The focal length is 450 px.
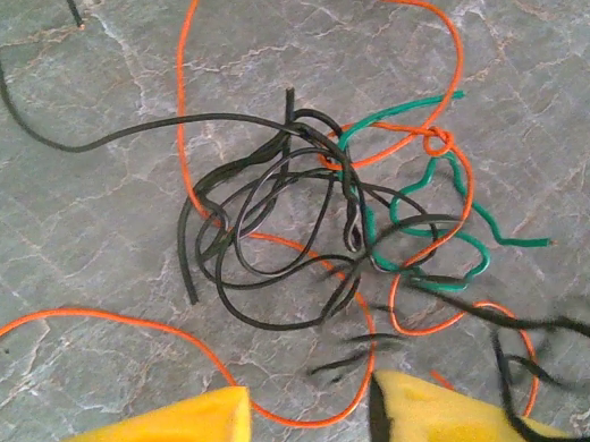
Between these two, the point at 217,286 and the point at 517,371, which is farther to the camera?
the point at 517,371

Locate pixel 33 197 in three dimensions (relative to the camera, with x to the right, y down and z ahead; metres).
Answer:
(-0.090, -0.008, 0.154)

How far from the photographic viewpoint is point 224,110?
6.74 inches

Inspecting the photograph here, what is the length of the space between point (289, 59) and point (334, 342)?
11.4cm

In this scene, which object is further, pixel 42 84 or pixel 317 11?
pixel 317 11

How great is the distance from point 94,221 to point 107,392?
6.0 centimetres

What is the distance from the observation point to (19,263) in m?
0.151

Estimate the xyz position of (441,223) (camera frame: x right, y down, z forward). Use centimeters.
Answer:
(6.2, 0.1, 18.8)

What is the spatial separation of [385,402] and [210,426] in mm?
30

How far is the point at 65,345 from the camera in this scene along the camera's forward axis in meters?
0.153

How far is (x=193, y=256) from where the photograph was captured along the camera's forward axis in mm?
165

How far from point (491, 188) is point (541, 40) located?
0.078m

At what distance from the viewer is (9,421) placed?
0.483 feet

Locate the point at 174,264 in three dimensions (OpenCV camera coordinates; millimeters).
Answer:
(-44, 16, 163)

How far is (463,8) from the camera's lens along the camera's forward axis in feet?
0.653

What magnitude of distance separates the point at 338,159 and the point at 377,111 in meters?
0.053

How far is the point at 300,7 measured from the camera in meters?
0.181

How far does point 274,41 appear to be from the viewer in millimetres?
178

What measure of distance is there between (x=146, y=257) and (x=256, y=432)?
77 millimetres

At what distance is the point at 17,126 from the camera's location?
0.154m
